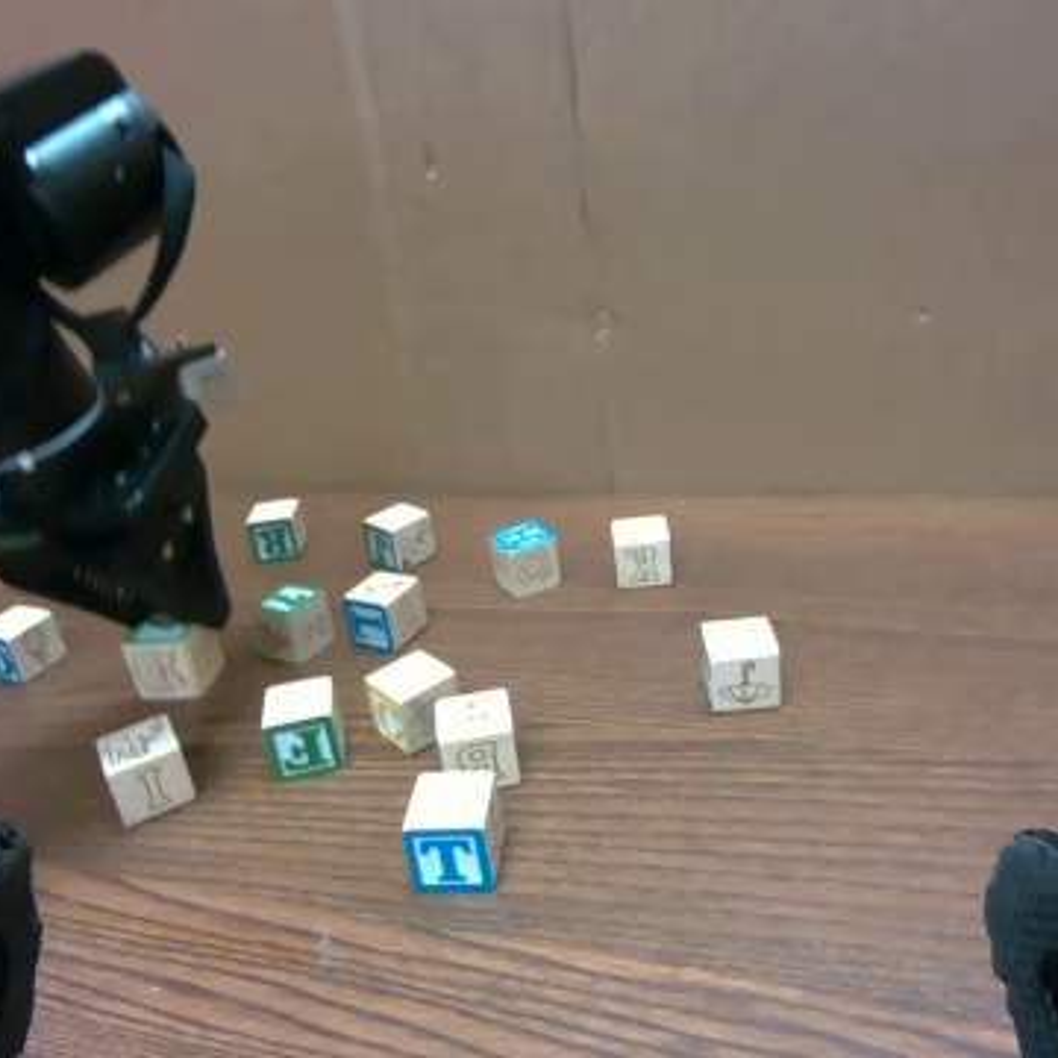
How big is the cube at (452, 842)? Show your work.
Real size: about 4.1 cm
Endpoints: (452, 774), (452, 891)
Size in pixels = 891 - 774 = 117 px
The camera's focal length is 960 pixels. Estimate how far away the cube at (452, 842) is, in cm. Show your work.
Distance from the camera = focal length * real size / size in pixels = 960 * 4.1 / 117 = 33.6 cm
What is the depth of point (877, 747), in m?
0.383
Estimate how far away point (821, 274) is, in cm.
54.6
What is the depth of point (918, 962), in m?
0.292
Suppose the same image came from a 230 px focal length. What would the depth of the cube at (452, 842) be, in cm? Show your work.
Distance from the camera = focal length * real size / size in pixels = 230 * 4.1 / 117 = 8.1 cm
